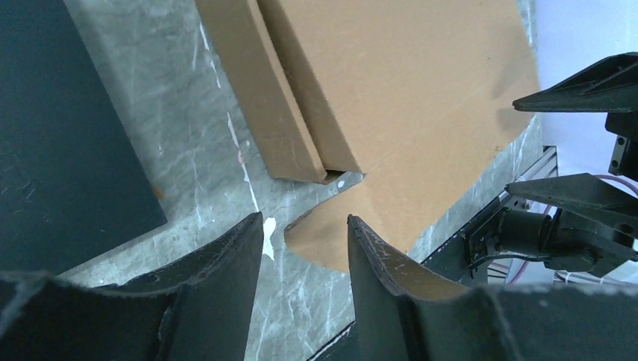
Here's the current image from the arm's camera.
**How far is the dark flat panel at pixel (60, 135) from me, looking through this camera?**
14.7 centimeters.

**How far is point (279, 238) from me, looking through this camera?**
25.6 centimeters.

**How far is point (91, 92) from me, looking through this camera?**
15.3 centimeters.

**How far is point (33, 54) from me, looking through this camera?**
13.9 centimeters.

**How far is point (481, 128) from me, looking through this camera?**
25.4 centimeters.

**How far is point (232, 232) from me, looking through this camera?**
11.7 centimeters.

